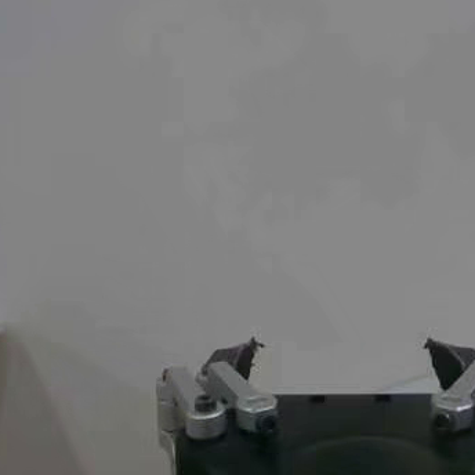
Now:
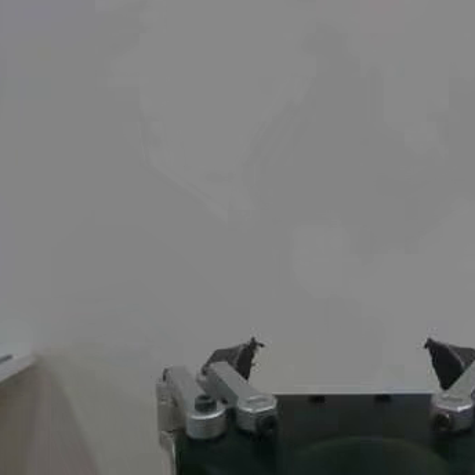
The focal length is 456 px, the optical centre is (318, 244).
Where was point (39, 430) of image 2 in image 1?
[7, 401]
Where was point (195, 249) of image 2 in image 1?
[168, 216]
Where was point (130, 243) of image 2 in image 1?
[100, 210]
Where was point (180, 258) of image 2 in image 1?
[152, 226]
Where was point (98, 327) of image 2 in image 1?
[68, 297]
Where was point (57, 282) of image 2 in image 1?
[24, 249]
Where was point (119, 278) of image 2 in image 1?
[89, 245]
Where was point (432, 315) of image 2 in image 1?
[409, 287]
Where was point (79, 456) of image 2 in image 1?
[49, 428]
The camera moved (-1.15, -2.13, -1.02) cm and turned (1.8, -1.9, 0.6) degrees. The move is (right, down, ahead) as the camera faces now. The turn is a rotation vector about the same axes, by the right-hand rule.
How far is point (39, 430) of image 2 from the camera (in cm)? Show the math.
In image 1: (7, 401)
Lens distortion: too large to triangulate
Depth ≈ 64.6 cm
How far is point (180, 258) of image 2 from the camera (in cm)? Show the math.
In image 1: (152, 226)
Lens distortion: small
Corrected for the turn = (152, 226) rotated by (-1.8, 1.9, -0.6) degrees = (169, 242)
Shift in y = 242 - 258 = -16 px
Pixels from centre = 242 - 244 = -2 px
Depth = (focal length * move down - pixels from centre * move ahead) / shift = (456 * (-2.13) - (-2) * (-1.02)) / (-16) = (-971.28 - 2.04) / (-16) = -973.32 / (-16) = 60.8 cm
